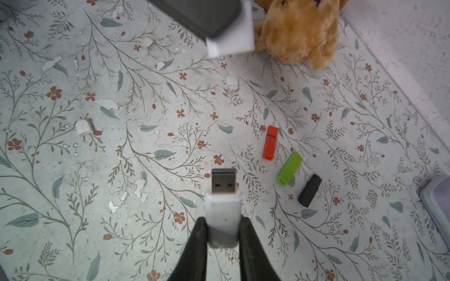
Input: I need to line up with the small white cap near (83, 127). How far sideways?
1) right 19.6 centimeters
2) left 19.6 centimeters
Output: 2
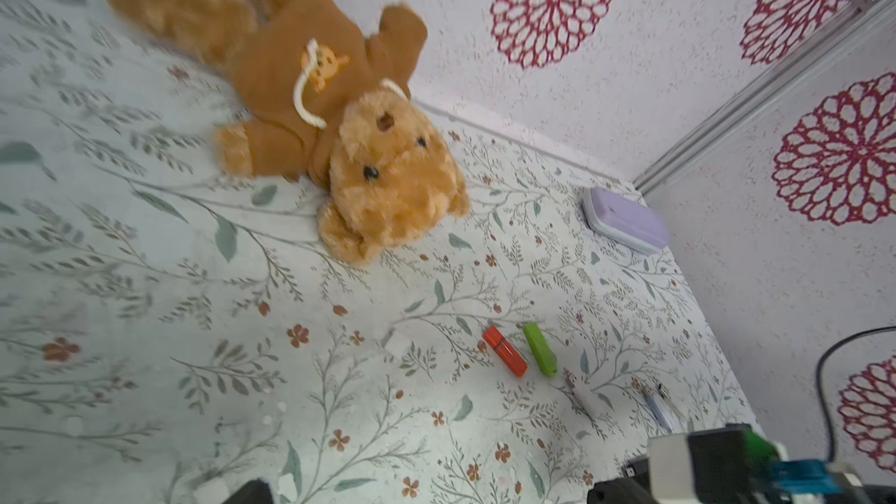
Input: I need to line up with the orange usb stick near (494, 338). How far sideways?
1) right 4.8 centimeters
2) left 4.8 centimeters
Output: 1
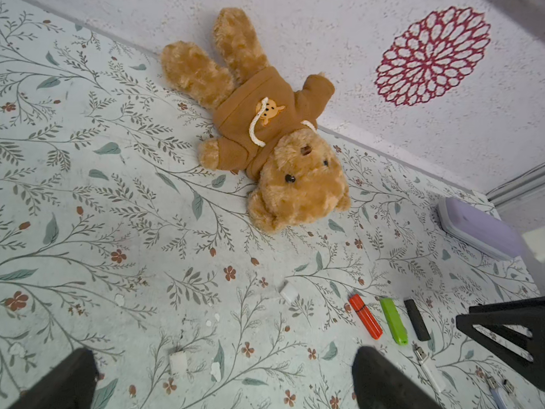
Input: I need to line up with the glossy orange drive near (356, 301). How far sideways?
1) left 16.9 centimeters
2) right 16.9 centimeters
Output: 2
